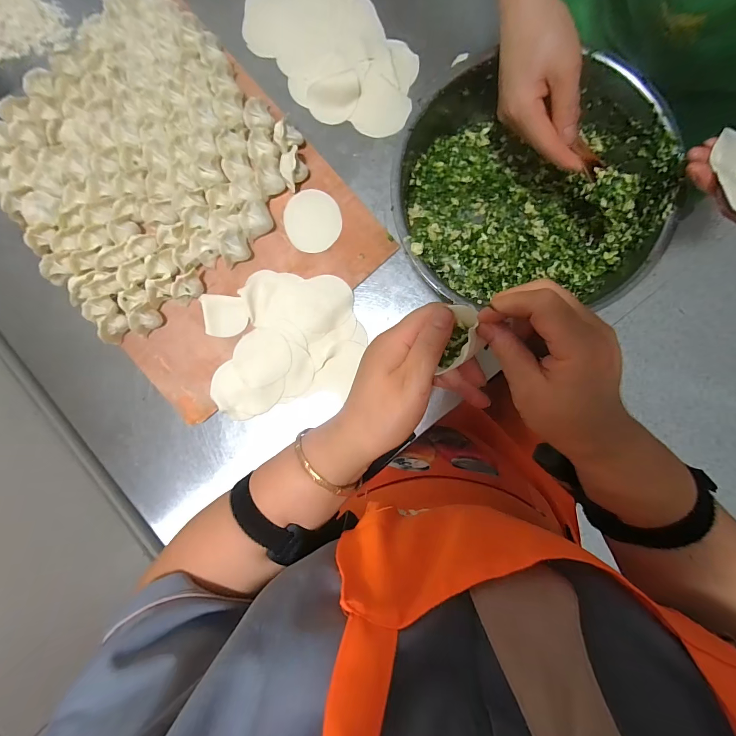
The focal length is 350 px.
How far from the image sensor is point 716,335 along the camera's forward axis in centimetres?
104.1

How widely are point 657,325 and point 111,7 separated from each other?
1366 millimetres

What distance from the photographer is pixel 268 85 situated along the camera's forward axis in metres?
0.45

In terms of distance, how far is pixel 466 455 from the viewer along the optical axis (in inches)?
17.99

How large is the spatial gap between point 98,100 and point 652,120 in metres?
0.63

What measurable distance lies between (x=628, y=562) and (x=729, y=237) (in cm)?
123.4

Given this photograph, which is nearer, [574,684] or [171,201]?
[574,684]

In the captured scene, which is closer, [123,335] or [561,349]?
[561,349]

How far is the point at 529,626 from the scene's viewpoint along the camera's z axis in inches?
7.02

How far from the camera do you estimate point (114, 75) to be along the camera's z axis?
0.43 metres

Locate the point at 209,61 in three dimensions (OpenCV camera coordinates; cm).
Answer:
(-19.4, -37.5, 42.6)

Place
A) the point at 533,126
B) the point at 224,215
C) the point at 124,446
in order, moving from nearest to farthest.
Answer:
the point at 533,126
the point at 224,215
the point at 124,446

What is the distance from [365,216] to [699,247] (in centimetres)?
123.2

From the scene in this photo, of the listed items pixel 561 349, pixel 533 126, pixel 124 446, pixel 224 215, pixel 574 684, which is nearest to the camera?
pixel 574 684

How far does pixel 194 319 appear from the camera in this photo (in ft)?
1.48

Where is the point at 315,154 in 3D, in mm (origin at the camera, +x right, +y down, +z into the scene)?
(-67, -275, 449)

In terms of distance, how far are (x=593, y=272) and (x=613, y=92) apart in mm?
185

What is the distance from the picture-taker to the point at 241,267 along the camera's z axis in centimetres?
44.8

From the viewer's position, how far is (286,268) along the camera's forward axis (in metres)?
0.44

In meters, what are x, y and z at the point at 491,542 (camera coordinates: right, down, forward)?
(0.080, 0.113, 0.226)

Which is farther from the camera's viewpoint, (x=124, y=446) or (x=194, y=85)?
(x=124, y=446)

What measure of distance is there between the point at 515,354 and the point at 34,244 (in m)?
0.57

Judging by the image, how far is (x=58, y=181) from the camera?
0.44 meters
